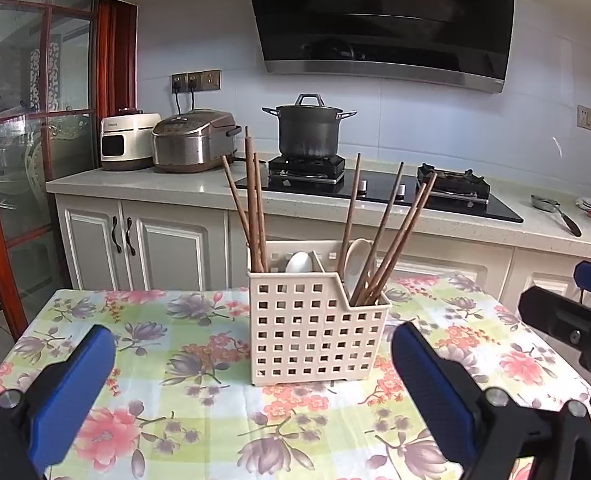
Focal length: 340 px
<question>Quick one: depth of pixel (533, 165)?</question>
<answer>Somewhere near 109.9 centimeters.</answer>
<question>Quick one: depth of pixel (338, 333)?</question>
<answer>Somewhere near 34.0 centimeters.</answer>
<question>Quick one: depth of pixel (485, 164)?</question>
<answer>Somewhere near 116.1 centimeters.</answer>
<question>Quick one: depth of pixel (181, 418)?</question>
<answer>Somewhere near 29.9 centimeters.</answer>
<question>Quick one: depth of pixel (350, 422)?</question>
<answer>Somewhere near 31.3 centimeters.</answer>
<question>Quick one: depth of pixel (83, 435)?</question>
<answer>Somewhere near 24.5 centimeters.</answer>
